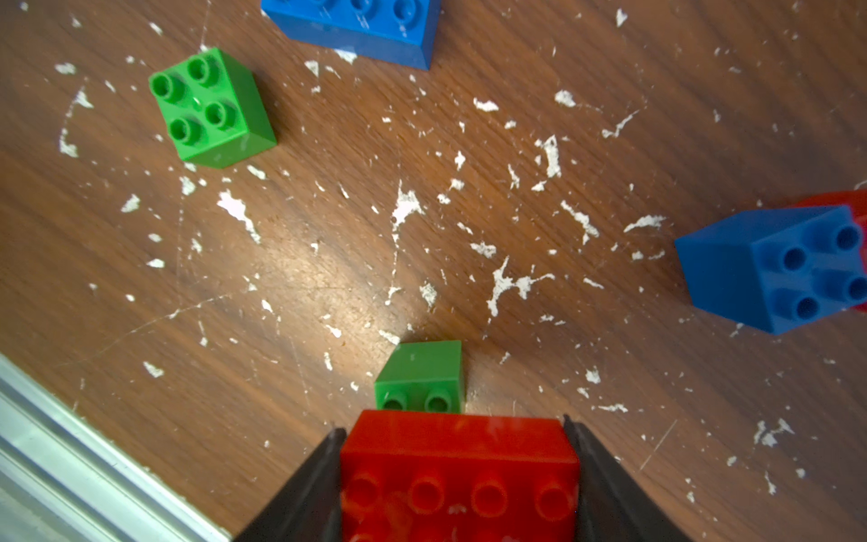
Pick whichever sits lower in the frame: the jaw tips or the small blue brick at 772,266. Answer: The jaw tips
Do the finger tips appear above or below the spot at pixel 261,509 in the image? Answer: Above
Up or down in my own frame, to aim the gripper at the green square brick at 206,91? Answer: Up
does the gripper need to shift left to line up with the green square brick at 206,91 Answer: Yes
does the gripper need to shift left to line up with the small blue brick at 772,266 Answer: No
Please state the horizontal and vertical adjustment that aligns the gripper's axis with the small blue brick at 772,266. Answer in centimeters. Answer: Right by 10.5 cm, up by 4.6 cm
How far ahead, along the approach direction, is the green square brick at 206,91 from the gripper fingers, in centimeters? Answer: 7.4 cm
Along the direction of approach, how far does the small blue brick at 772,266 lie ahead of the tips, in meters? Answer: 0.028 m
